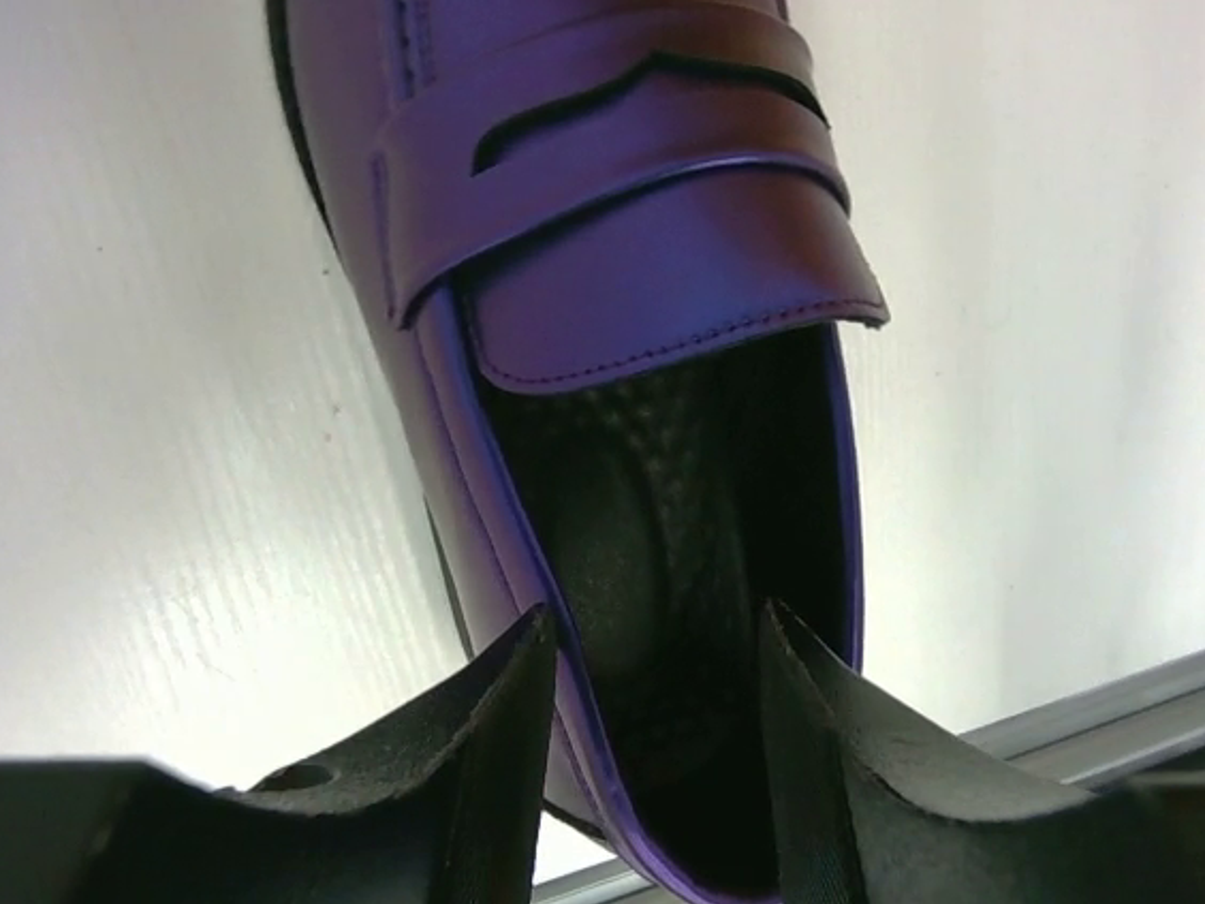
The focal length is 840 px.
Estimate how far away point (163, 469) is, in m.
0.200
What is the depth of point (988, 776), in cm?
7.3
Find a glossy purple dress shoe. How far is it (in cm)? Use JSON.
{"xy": [586, 201], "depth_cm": 13.0}
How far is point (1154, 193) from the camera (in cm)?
26.4
